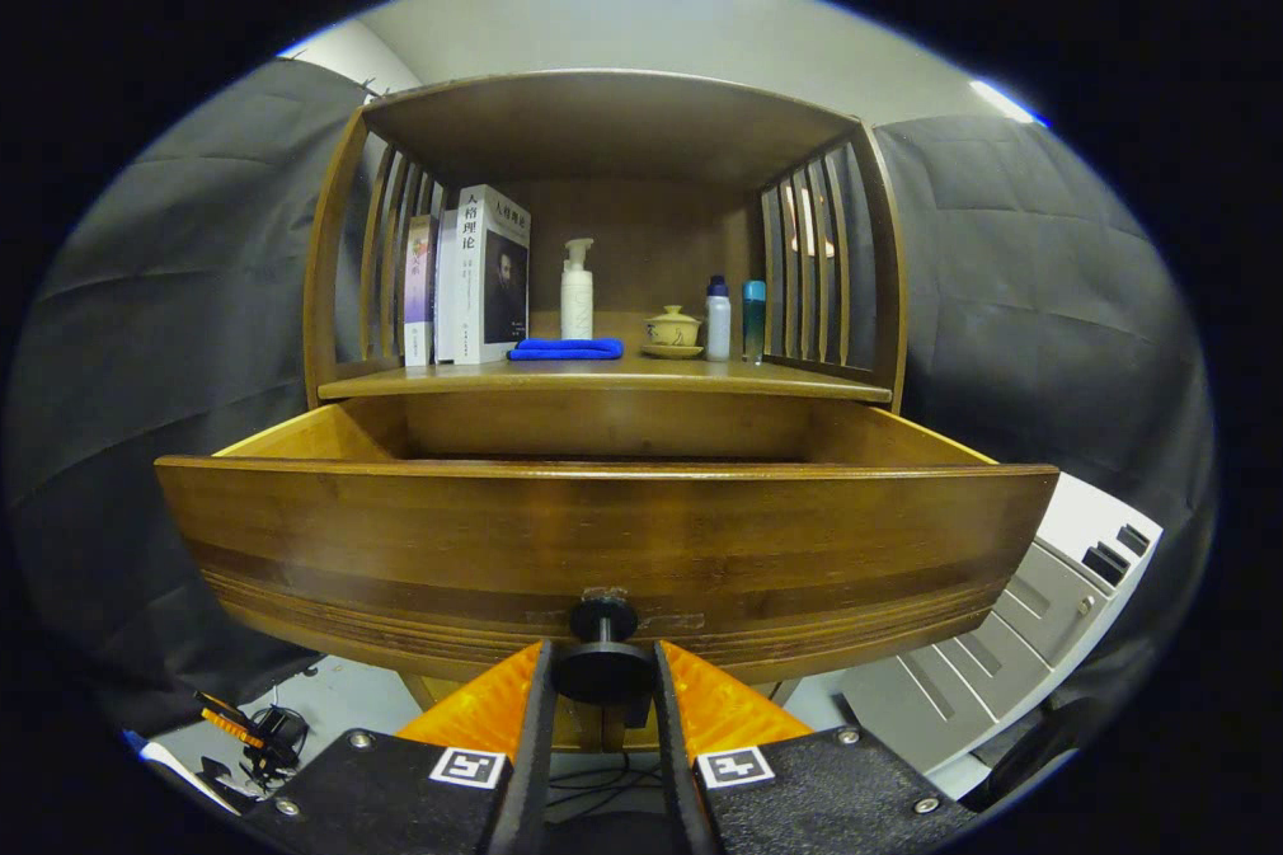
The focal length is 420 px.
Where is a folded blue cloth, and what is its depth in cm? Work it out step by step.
Position in the image: (565, 348)
Edge pixels: (512, 350), (624, 348)
Size in the image = √((624 − 512)² + (350 − 348)²) = 112 px
Actual size ≈ 13.6 cm
Depth = focal length × actual size ÷ size in the image = 420 × 13.6 ÷ 112 = 51.0 cm
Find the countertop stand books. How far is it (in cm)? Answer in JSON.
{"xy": [470, 280], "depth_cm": 41.1}
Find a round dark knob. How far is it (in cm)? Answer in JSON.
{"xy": [604, 663], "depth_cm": 11.9}
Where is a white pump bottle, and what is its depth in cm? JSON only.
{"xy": [577, 292], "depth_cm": 50.2}
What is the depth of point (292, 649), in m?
0.755
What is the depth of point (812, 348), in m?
0.481
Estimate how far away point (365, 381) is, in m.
0.320
